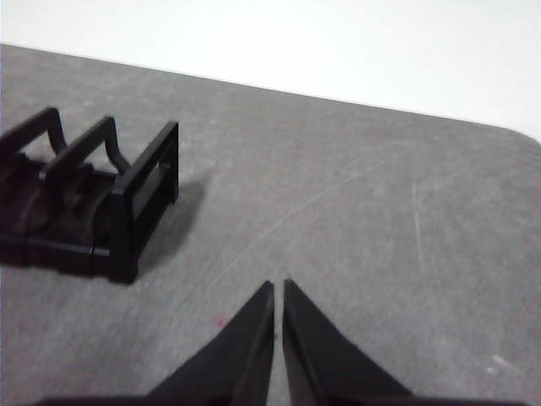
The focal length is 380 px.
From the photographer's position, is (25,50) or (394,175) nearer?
(394,175)

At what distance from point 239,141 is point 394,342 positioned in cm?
31.7

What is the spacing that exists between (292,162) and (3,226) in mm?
297

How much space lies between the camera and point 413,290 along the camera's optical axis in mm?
310

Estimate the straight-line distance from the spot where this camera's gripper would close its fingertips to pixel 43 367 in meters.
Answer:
0.170

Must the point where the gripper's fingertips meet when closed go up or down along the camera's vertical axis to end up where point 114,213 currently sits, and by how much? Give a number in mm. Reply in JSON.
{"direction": "up", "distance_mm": 22}

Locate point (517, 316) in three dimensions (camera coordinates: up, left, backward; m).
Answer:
(-0.091, -0.190, -0.302)

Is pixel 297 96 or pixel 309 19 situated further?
pixel 297 96

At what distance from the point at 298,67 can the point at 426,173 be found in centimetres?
31.2

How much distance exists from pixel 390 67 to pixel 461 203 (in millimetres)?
321

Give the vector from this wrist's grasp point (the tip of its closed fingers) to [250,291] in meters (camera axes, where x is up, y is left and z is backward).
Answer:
(-0.037, 0.021, -0.159)

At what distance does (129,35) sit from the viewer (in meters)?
0.674

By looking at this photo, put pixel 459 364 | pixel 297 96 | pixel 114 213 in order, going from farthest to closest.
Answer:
pixel 297 96 > pixel 459 364 > pixel 114 213

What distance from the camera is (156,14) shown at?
652 mm

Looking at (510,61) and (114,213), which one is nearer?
(114,213)

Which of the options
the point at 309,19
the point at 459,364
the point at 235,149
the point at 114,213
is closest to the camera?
the point at 114,213

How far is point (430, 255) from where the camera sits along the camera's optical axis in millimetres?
353

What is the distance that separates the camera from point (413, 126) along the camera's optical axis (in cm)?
65.0

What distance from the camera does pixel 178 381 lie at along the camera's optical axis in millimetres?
70

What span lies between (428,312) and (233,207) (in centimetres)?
19.2

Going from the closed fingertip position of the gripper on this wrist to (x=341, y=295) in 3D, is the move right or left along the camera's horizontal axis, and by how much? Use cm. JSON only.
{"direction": "right", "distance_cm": 4.8}

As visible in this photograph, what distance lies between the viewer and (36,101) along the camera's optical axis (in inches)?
19.76

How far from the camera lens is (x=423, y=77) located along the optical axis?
0.667m

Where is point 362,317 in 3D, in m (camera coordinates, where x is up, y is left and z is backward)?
(-0.084, -0.062, -0.277)

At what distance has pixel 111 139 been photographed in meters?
0.325

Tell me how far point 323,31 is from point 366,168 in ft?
0.969

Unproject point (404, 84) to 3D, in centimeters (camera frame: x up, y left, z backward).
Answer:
(20.8, -22.5, -67.6)
